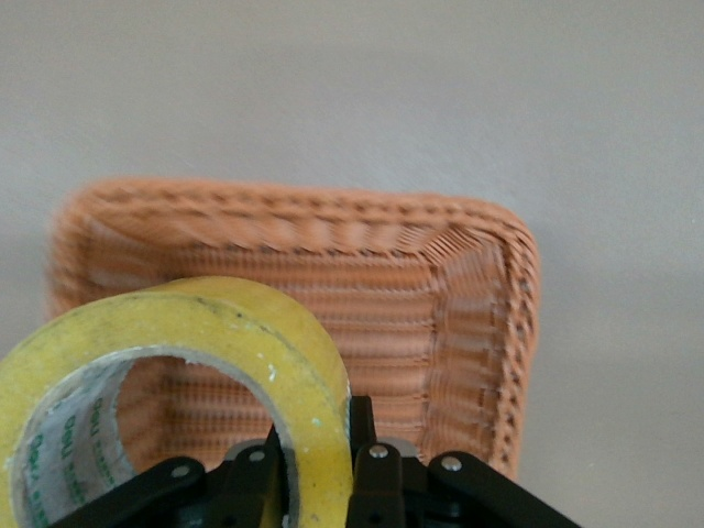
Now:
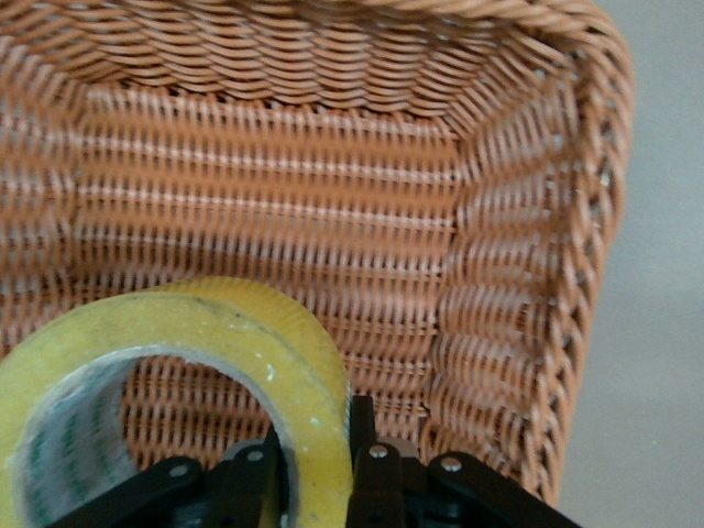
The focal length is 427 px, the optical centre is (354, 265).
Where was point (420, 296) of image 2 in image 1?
[411, 376]
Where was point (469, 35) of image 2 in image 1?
[433, 220]
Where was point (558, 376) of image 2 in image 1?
[505, 439]
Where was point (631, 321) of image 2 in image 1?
[570, 378]
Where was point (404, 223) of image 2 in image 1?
[396, 326]
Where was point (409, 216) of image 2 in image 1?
[400, 320]
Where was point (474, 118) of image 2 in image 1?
[442, 255]
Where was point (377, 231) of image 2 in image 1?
[377, 333]
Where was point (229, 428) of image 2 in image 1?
hidden
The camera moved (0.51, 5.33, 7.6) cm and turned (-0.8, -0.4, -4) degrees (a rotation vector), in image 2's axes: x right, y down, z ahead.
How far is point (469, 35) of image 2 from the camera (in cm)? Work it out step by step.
Same point in image 1: (433, 220)
Lens distortion: small
Without the rotation = (433, 220) rotated by (0.8, 0.4, 4) degrees = (439, 220)
Parallax in y = 220 - 35 = 185 px
Pixels from centre = 220 - 265 = -45 px
Depth = (focal length · move down - pixels from centre · move ahead) / parallax = (427 · 5.33 - (-45) · 7.6) / 185 = (2275.91 - (-342)) / 185 = 2617.91 / 185 = 14.2 cm
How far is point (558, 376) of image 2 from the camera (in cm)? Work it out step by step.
Same point in image 1: (505, 439)
Lens distortion: small
Without the rotation = (505, 439) rotated by (0.8, 0.4, 4) degrees = (495, 443)
Parallax in y = 443 - 376 = 67 px
Pixels from centre = 443 - 265 = 178 px
Depth = (focal length · move down - pixels from centre · move ahead) / parallax = (427 · 5.33 - 178 · 7.6) / 67 = (2275.91 - 1352.8) / 67 = 923.11 / 67 = 13.8 cm
